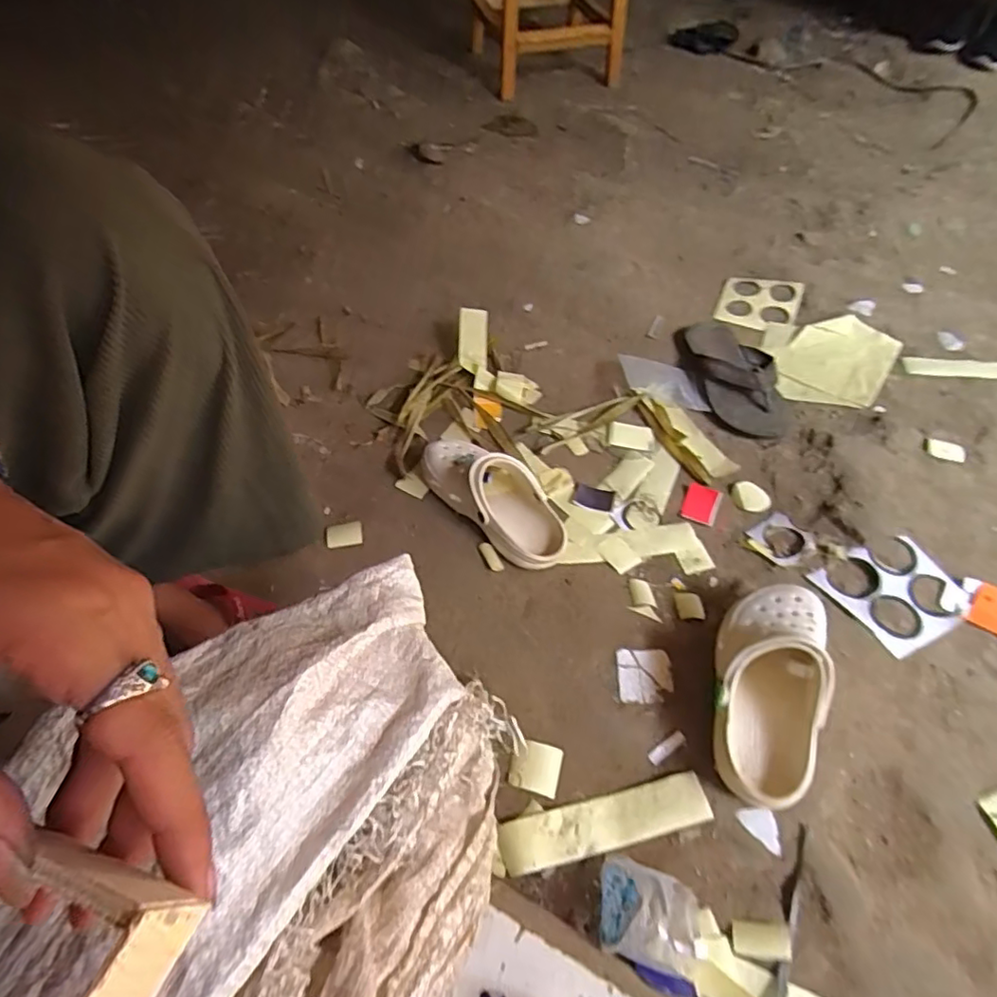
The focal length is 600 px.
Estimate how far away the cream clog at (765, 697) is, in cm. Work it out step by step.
Endpoints: (778, 584), (771, 810)
Actual size ~ 23.1 cm
Apparent size = sqrt((778 - 771)**2 + (810 - 584)**2) = 226 px
Distance from the camera = focal length * actual size / apparent size = 600 * 23.1 / 226 = 61.3 cm
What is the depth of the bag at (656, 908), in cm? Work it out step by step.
Endpoints: (607, 857), (686, 975)
Actual size ~ 12.2 cm
Apparent size = sqrt((686 - 607)**2 + (975 - 857)**2) = 142 px
Distance from the camera = focal length * actual size / apparent size = 600 * 12.2 / 142 = 51.5 cm
